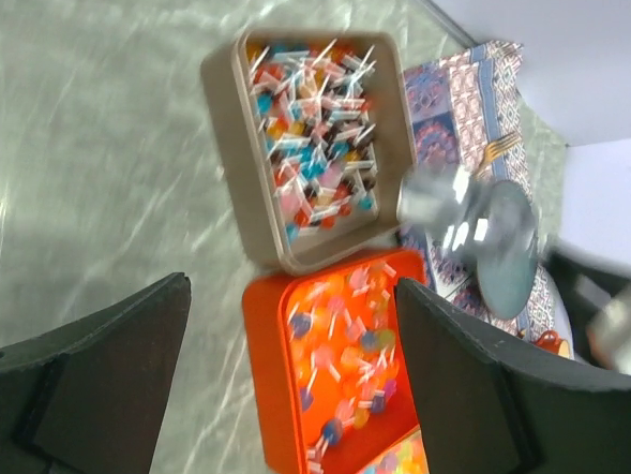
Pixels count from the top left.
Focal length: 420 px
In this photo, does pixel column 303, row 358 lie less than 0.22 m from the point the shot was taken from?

No.

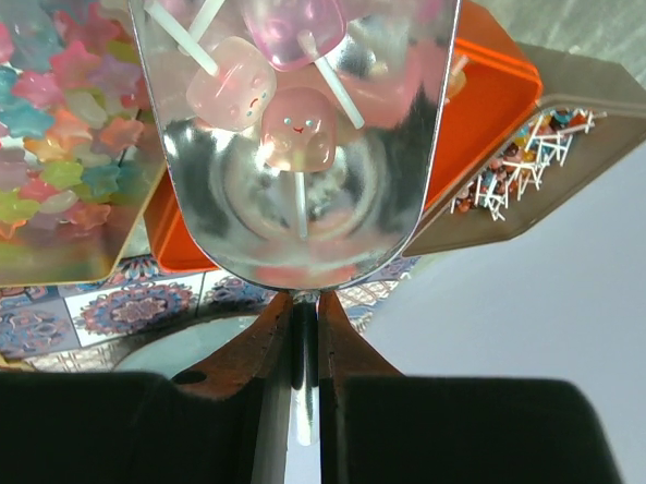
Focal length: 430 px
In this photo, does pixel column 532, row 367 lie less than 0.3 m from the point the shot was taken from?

No.

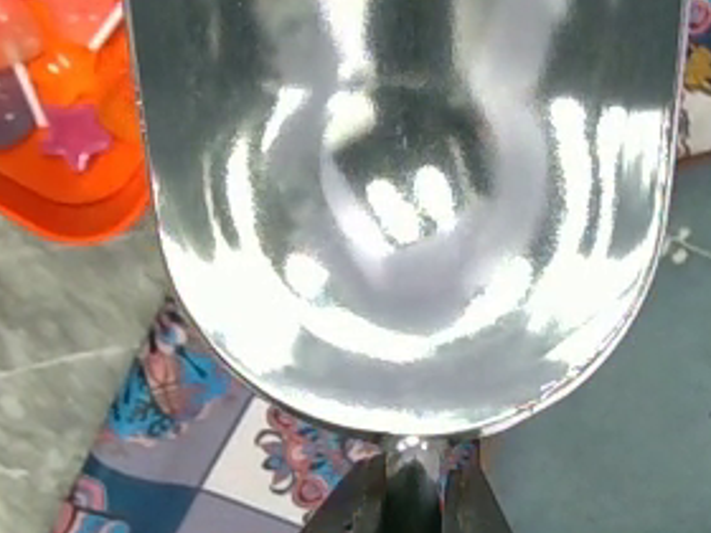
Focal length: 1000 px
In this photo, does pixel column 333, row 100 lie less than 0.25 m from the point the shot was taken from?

Yes.

